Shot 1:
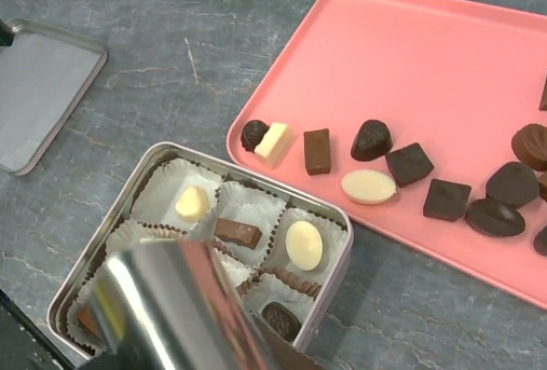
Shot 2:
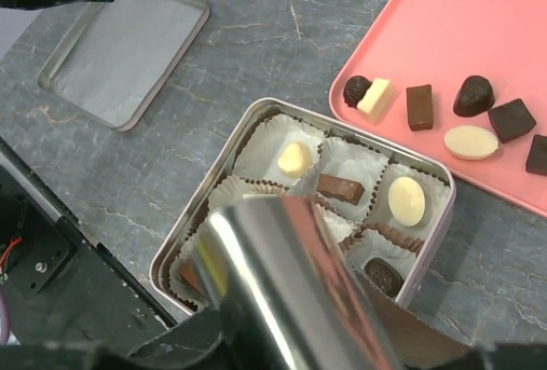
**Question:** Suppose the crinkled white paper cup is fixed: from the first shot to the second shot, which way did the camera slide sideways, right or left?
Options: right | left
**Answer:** left

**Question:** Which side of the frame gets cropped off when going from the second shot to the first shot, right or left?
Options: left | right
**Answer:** left

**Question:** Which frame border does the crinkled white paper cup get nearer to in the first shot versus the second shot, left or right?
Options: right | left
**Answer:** left

